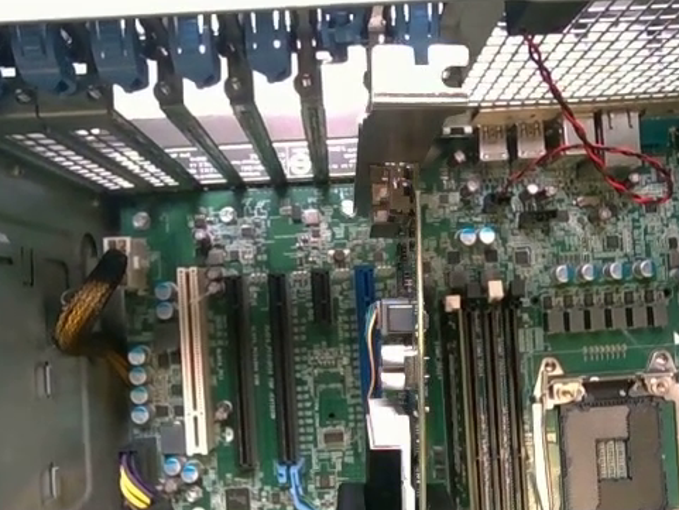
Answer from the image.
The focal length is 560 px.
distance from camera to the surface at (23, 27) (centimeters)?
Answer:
15 cm
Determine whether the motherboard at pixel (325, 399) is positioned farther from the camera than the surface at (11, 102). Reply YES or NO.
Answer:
YES
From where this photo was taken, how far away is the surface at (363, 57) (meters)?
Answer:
0.16 m
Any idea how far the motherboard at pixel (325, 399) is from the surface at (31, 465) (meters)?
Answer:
0.12 m
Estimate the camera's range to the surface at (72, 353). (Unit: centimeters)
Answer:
22 cm
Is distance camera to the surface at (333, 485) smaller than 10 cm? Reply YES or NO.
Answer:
NO
